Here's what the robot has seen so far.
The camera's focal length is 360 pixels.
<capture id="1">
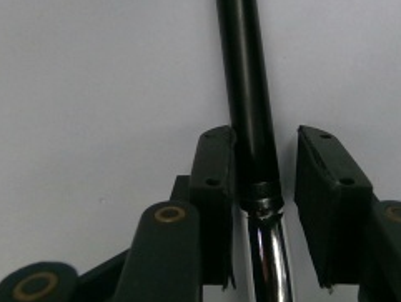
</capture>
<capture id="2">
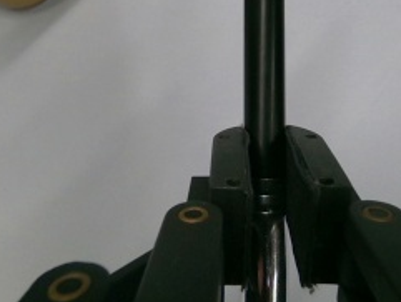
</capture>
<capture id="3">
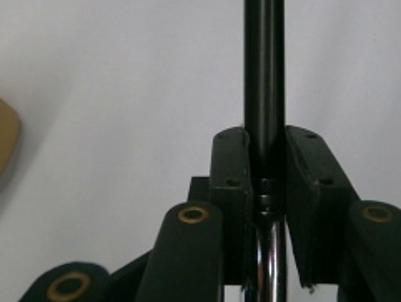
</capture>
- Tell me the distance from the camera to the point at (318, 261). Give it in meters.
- 0.070 m
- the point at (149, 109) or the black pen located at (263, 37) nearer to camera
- the black pen located at (263, 37)
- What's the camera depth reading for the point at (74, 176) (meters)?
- 0.226 m
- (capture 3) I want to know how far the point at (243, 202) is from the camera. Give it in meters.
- 0.069 m
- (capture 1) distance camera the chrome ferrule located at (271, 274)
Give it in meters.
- 0.087 m
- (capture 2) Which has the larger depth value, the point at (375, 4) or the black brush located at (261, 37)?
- the point at (375, 4)
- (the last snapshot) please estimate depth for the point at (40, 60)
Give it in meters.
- 0.247 m
